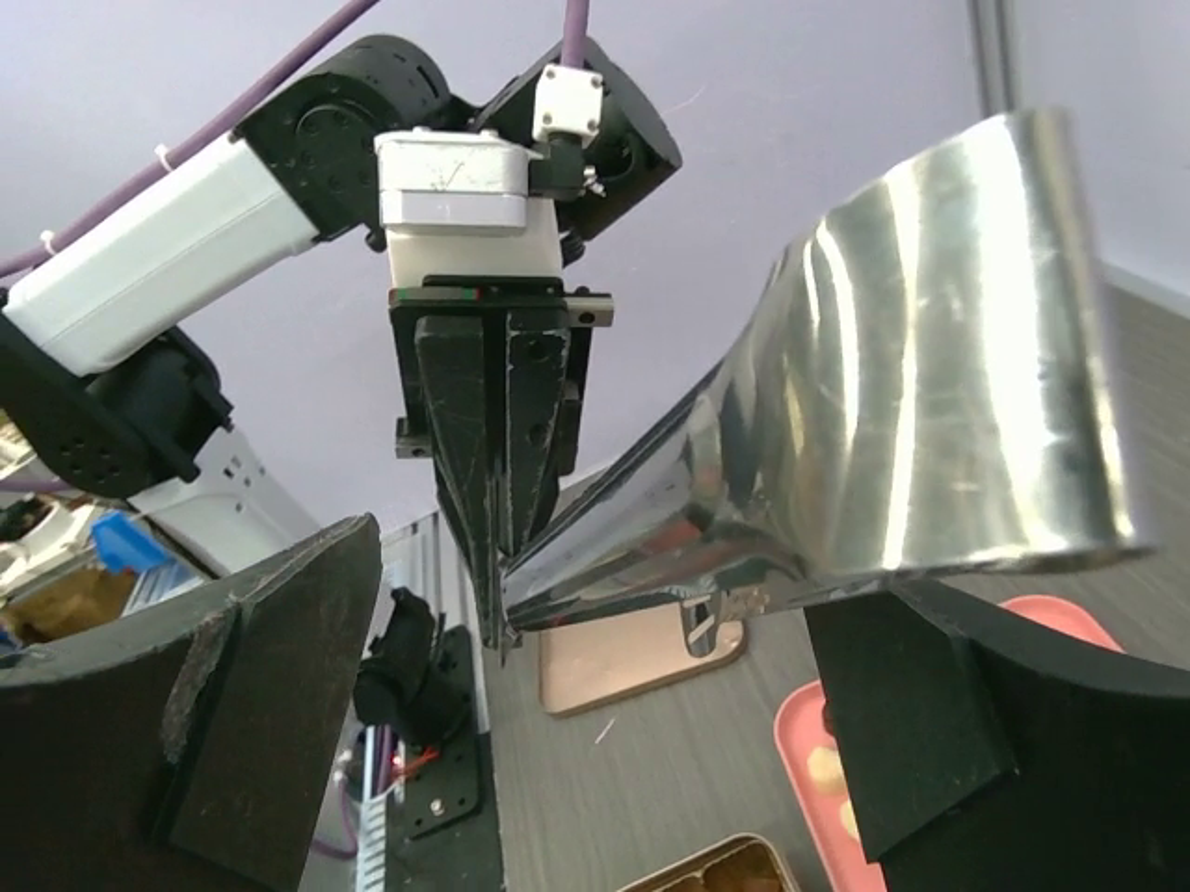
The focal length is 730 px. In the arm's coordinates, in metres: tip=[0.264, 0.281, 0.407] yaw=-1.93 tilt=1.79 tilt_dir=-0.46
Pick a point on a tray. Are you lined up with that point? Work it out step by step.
Tray: at (800, 733)
Going straight down, the gripper lands: below the image
Offset right in the image ≈ -0.009 m
Offset up in the image ≈ 0.177 m
Image right, in the arm's axes = (cos(yaw), sin(yaw)) = (cos(-1.93), sin(-1.93)) = (-0.352, -0.936)
Image up, in the arm's axes = (-sin(yaw), cos(yaw)) = (0.936, -0.352)
Move = offset right × image right + offset up × image up = -0.009 × (-0.352, -0.936) + 0.177 × (0.936, -0.352) = (0.169, -0.054) m
Goal = tip + move = (0.264, 0.281) + (0.169, -0.054) = (0.433, 0.227) m
Length of the move = √(0.169² + (-0.054)²) = 0.177 m
Lined up (within 0.02 m)? 0.177 ≥ 0.02, so no
